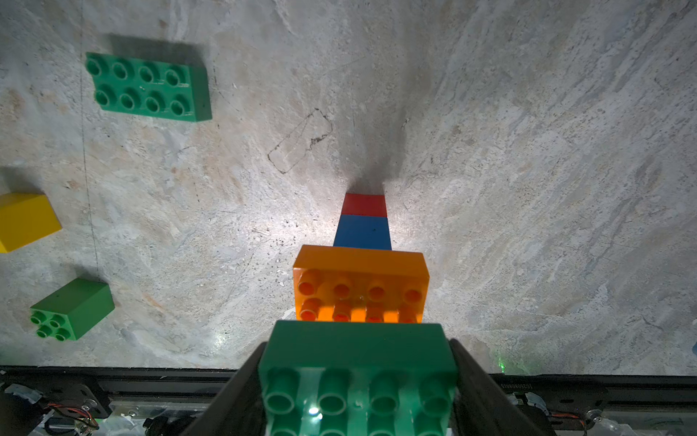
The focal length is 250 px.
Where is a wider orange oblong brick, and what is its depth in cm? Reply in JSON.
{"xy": [361, 283], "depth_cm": 11.6}
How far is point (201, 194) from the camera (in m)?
0.206
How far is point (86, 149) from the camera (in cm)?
19.5
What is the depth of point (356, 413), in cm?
8.0
